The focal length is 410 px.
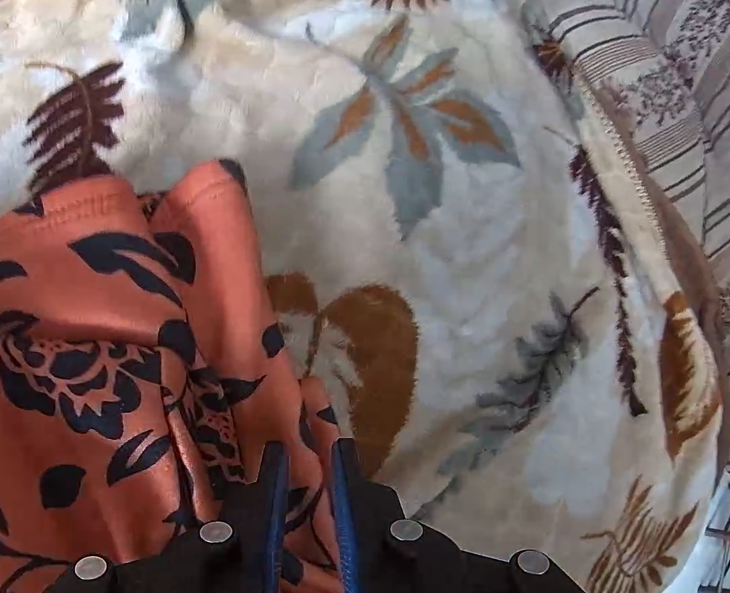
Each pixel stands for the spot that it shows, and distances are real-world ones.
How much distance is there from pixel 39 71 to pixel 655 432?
469mm

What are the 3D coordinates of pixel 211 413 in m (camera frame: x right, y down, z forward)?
(-0.050, 0.038, 0.127)

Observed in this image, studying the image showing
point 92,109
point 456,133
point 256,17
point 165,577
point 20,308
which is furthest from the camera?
point 456,133

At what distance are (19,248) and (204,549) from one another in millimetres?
128

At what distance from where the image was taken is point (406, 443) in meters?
0.19

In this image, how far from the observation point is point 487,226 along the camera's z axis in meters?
0.24

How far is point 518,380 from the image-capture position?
0.22 meters

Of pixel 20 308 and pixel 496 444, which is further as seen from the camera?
pixel 496 444

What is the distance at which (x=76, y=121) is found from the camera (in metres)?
0.16

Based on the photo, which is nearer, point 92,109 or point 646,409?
point 92,109

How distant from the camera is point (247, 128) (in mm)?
192

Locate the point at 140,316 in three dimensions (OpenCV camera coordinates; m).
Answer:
(-0.069, 0.005, 0.118)

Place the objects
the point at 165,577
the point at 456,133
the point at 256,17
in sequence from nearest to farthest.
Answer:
the point at 165,577 → the point at 256,17 → the point at 456,133

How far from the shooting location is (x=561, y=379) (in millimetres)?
234

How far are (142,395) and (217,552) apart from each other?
6.4 centimetres

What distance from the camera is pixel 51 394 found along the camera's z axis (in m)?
0.10

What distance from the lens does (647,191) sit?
30.8 centimetres

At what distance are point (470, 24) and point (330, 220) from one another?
0.22 meters

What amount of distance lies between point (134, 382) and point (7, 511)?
0.06 meters

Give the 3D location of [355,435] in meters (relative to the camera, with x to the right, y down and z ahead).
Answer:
(-0.004, 0.063, 0.186)

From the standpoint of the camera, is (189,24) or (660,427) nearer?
(189,24)

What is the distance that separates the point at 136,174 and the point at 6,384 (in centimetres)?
10.9

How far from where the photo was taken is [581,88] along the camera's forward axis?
305 millimetres
